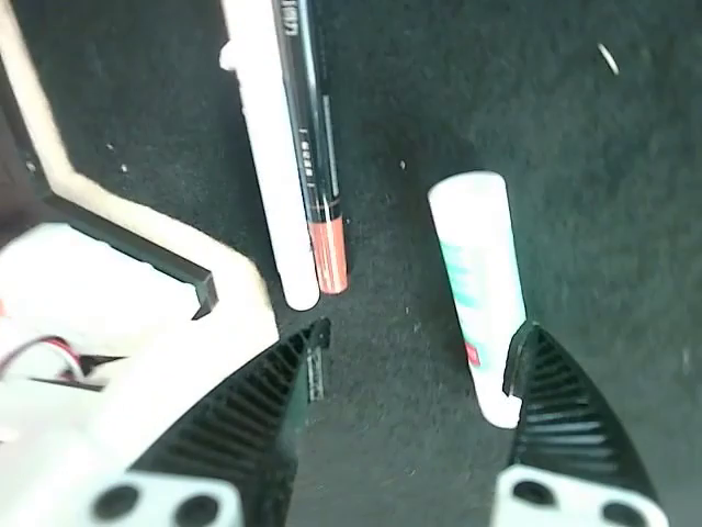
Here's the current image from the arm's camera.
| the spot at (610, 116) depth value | 133 mm |
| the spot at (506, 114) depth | 137 mm |
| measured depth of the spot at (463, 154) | 143 mm |
